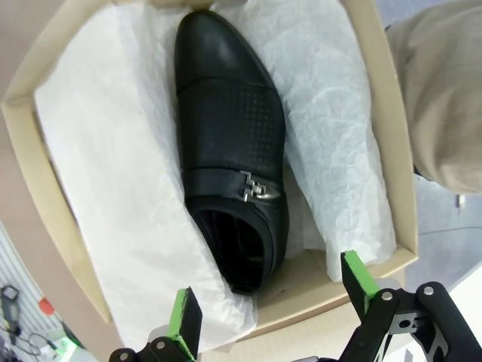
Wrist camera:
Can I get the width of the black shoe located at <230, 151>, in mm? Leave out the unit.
89
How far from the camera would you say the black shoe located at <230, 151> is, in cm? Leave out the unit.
21.3
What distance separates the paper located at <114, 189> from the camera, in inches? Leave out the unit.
9.5
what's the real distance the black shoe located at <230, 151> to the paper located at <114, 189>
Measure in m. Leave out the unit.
0.120
